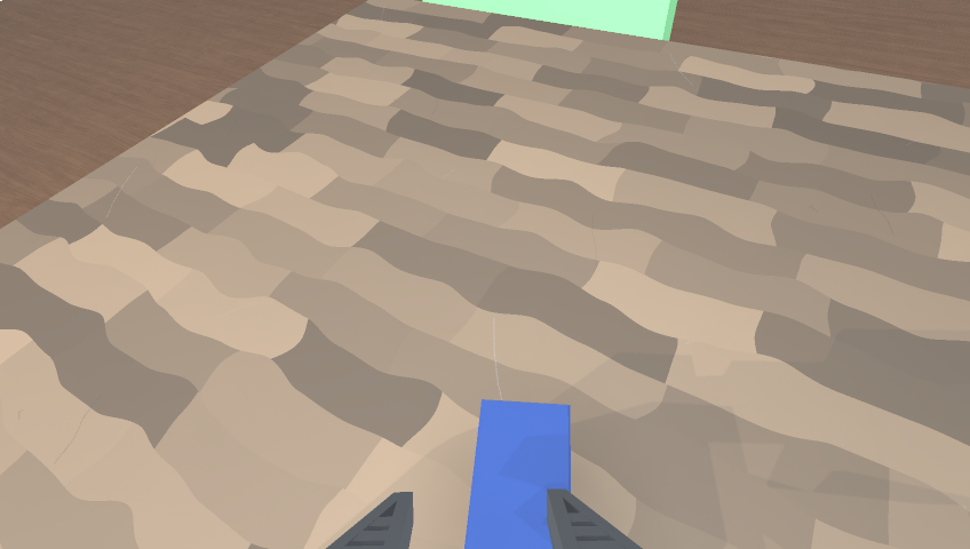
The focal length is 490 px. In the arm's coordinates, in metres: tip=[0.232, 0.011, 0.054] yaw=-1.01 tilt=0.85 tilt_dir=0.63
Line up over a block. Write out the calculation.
Block: pixel (517, 474)
Going straight down, the gripper lands at: (485, 524)
Offset right in the image ≈ 0.009 m
Offset up in the image ≈ 0.013 m
Image right, in the arm's axes = (cos(yaw), sin(yaw)) = (cos(-1.01), sin(-1.01)) = (0.532, -0.847)
Image up, in the arm's axes = (-sin(yaw), cos(yaw)) = (0.847, 0.532)
Move = offset right × image right + offset up × image up = 0.009 × (0.532, -0.847) + 0.013 × (0.847, 0.532) = (0.016, -0.001) m
Goal = tip + move = (0.232, 0.011) + (0.016, -0.001) = (0.248, 0.010) m
Length of the move = √(0.016² + (-0.001)²) = 0.016 m
Lined up before moving (within 0.02 m)? 0.016 < 0.02, so yes
